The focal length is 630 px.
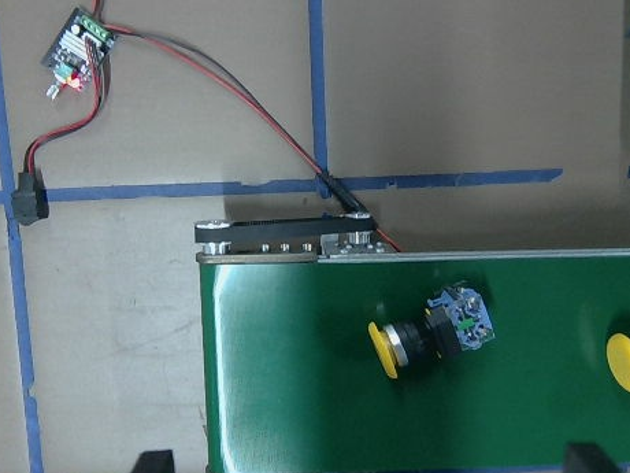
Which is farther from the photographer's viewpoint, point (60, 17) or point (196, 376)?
point (196, 376)

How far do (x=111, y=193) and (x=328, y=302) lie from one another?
0.629 ft

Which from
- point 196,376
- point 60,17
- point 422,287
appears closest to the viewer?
point 422,287

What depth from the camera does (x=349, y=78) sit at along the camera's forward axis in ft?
1.57

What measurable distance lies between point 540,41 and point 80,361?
1.427ft

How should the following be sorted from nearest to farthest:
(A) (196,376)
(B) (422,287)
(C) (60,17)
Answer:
(B) (422,287) → (C) (60,17) → (A) (196,376)

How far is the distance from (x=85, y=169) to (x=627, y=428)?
43.9 centimetres

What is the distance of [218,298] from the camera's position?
0.43 meters

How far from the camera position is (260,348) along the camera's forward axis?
43.1 cm

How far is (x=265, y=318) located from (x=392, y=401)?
0.344 ft

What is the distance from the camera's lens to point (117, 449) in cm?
51.9

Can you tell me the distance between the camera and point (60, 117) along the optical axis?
479 mm

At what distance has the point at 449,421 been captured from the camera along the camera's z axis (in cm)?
44.1

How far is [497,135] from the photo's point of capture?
19.22 inches

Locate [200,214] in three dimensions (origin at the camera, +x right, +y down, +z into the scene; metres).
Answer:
(-0.089, -0.017, 0.492)

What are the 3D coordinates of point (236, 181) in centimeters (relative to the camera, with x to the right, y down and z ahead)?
(-6.1, -4.2, 48.9)

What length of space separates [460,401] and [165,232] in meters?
0.25

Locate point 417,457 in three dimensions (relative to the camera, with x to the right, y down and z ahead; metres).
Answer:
(0.071, 0.154, 0.444)

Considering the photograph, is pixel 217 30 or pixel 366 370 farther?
pixel 217 30

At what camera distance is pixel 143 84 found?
477 millimetres

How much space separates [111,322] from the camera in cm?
50.3

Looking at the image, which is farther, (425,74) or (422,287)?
(425,74)
